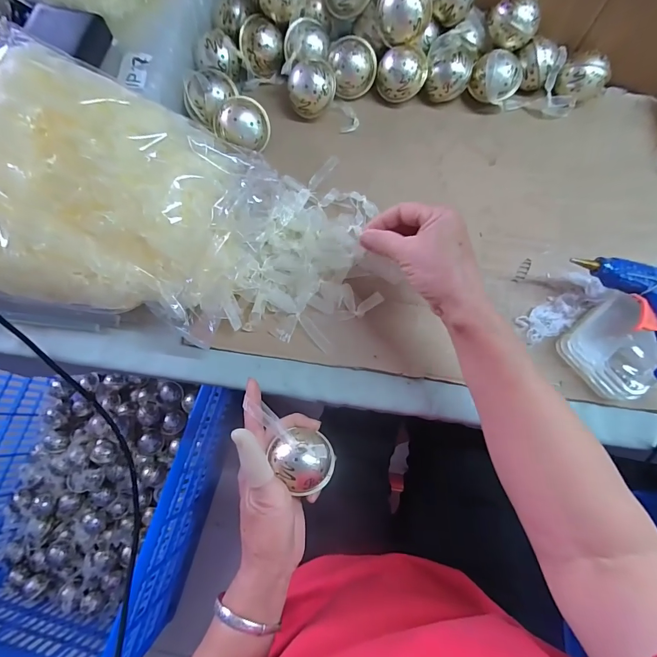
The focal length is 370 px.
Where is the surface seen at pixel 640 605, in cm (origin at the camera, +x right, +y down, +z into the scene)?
(19.2, 17.1, 23.1)

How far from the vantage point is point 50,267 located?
300 millimetres

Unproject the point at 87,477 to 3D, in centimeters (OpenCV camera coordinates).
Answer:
(-58.8, 36.4, 91.3)

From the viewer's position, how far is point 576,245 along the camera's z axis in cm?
43.2

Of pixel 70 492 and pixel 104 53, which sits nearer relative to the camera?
pixel 104 53

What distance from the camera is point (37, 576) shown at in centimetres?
92.3

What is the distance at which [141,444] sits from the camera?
0.92m

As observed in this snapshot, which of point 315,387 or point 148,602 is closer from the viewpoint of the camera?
point 315,387

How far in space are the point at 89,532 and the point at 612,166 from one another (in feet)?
4.15

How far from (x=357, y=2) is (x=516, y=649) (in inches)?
24.56

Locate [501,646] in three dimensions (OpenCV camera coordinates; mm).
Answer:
(116, 213, 251)

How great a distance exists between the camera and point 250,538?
298 millimetres

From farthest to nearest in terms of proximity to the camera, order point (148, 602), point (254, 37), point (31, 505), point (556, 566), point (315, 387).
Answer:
point (31, 505), point (148, 602), point (254, 37), point (315, 387), point (556, 566)

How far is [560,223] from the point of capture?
0.43m

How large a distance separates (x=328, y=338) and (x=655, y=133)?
0.48 metres

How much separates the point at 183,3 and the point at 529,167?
0.44 m

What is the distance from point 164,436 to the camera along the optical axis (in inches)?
37.09

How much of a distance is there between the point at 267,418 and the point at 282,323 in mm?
106

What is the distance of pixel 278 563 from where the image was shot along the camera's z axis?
11.66 inches

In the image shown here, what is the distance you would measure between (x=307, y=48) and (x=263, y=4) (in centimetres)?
6.4

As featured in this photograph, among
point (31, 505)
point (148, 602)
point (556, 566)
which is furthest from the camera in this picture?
point (31, 505)

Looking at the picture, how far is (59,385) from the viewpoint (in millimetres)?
949
